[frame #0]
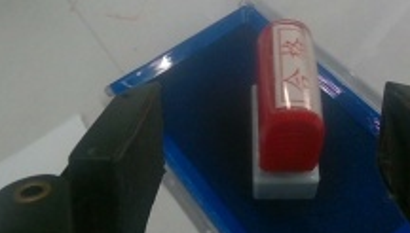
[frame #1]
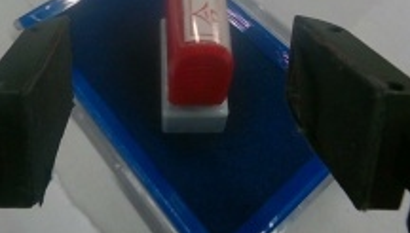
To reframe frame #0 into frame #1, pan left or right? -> right
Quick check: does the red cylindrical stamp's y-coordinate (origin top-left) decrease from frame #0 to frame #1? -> yes
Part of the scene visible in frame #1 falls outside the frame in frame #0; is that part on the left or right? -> right
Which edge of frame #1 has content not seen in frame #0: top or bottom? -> bottom
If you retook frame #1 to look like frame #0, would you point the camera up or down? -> up
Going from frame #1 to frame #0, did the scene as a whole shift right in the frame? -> yes
